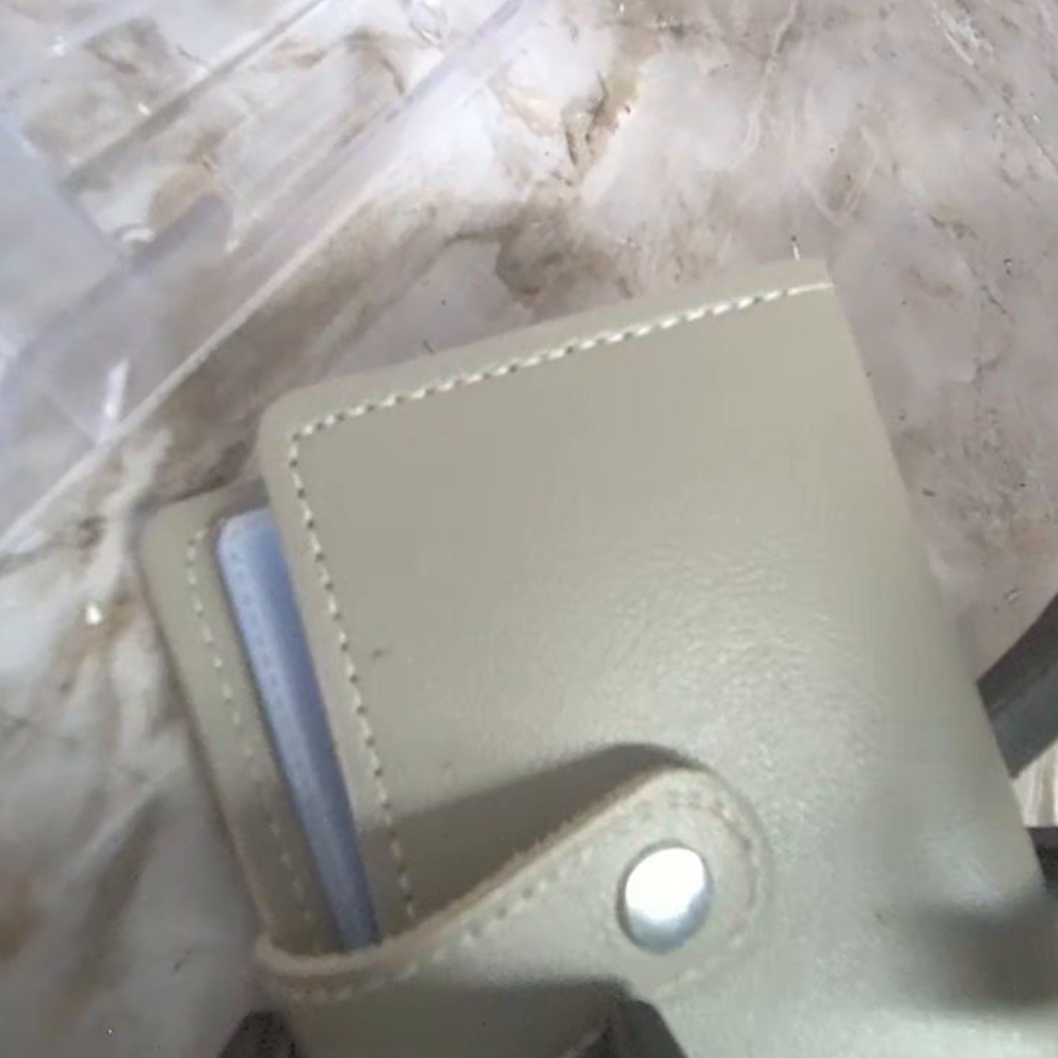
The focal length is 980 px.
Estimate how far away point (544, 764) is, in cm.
9.1
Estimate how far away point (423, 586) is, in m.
0.09
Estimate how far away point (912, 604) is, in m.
0.10
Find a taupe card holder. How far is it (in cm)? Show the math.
Location: (624, 620)
Edge pixels: (267, 988), (999, 760)
Apparent span = √((999 − 267)² + (988 − 760)²) = 767 px
Physical span ≈ 7.6 cm
Distance from the camera = focal length × physical span / apparent span = 980 × 7.6 / 767 = 9.7 cm
